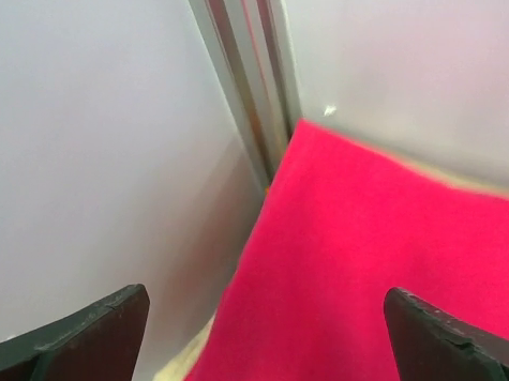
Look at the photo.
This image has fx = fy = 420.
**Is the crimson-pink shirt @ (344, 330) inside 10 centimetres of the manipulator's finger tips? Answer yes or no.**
yes

